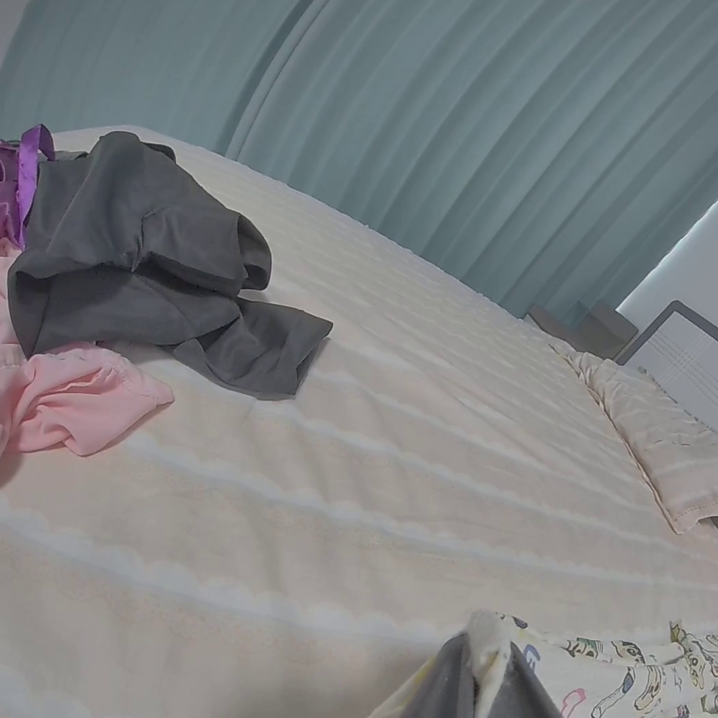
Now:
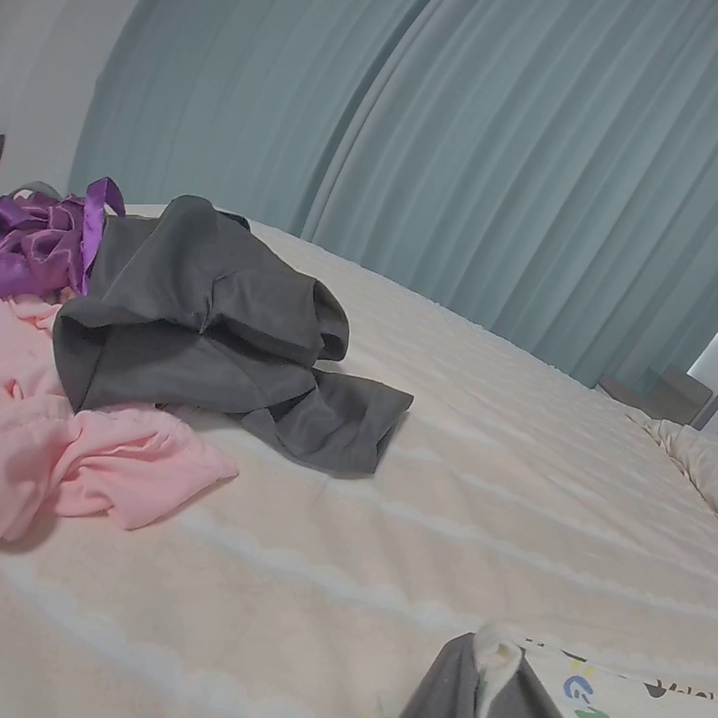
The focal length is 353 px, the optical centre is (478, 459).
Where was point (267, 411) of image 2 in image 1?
[196, 341]
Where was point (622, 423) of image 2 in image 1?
[544, 354]
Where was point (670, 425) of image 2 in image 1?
[591, 359]
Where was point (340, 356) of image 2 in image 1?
[263, 285]
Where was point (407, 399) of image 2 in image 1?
[327, 326]
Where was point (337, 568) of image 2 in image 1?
[264, 475]
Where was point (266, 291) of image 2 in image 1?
[192, 227]
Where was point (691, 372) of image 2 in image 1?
[619, 310]
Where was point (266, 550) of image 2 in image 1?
[203, 463]
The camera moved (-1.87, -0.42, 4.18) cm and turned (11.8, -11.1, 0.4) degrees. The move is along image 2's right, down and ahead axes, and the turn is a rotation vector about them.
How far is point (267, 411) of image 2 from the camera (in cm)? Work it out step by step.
Same point in image 1: (196, 341)
Lens distortion: too large to triangulate
Depth: about 22.9 cm
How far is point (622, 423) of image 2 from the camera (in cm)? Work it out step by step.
Same point in image 1: (544, 354)
Lens distortion: small
Without the rotation = (544, 354) rotated by (-11.8, 11.1, -0.4) degrees = (614, 425)
Shift in x = 614 - 622 = -8 px, too small to triangulate
Depth: about 96.8 cm
